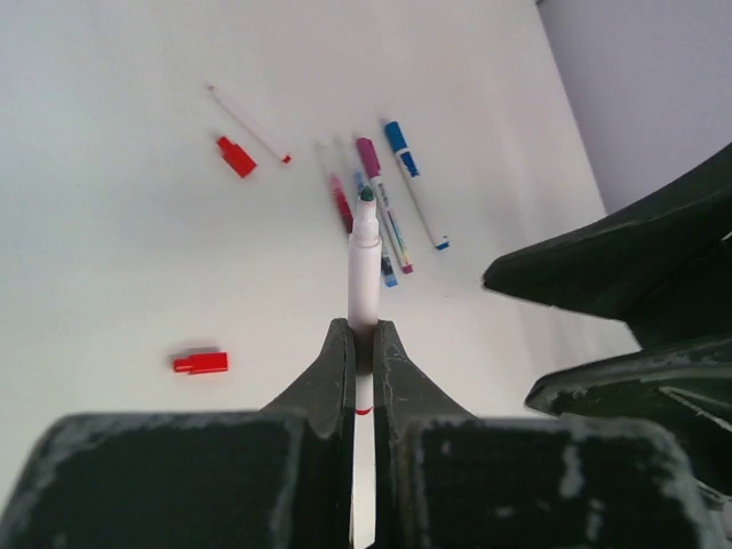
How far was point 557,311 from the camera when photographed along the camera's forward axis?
0.587 m

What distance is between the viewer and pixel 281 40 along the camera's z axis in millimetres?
416

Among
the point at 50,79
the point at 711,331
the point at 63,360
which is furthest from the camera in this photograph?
the point at 50,79

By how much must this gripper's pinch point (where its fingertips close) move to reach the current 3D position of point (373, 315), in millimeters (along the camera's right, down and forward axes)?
(3, -7, -21)

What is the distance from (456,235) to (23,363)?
398 millimetres

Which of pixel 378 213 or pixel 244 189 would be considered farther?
pixel 378 213

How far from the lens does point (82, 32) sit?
12.16 inches

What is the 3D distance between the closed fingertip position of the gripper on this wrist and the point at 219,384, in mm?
195

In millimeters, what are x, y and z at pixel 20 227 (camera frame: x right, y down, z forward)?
(-206, -29, 260)

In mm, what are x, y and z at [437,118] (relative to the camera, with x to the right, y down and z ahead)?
(82, -188, 532)

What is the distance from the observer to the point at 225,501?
0.103 ft

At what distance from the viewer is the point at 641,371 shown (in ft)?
0.406

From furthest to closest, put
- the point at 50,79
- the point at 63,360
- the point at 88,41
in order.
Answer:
the point at 88,41 > the point at 50,79 > the point at 63,360

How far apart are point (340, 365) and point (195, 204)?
266 millimetres

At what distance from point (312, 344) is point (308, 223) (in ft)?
0.341

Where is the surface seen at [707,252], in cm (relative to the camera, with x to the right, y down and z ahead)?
(13.2, -0.9, 17.1)

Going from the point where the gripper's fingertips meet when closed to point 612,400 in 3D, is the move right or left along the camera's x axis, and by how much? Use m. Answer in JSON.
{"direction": "right", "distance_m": 0.073}

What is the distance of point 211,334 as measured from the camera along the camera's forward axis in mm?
311

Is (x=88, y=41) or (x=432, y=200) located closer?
(x=88, y=41)

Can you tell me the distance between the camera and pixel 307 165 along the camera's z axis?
1.307 ft

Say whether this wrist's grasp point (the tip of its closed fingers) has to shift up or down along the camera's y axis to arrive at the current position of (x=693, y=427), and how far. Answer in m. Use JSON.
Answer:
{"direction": "down", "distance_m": 0.029}

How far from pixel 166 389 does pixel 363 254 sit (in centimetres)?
22.9

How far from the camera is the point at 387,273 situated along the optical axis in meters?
0.419

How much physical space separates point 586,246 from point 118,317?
10.56 inches

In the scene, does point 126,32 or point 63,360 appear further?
point 126,32

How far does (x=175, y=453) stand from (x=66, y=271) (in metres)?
0.291

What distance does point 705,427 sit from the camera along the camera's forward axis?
5.44 inches
